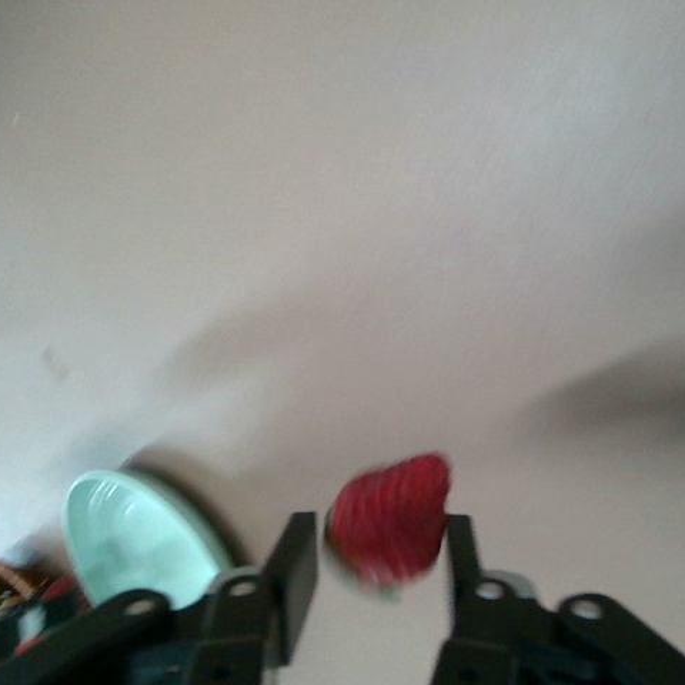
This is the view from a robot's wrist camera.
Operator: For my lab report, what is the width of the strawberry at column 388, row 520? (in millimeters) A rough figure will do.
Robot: 32 mm
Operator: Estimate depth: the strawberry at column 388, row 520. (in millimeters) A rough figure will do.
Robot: 142 mm
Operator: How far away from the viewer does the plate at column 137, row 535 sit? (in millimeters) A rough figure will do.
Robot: 469 mm
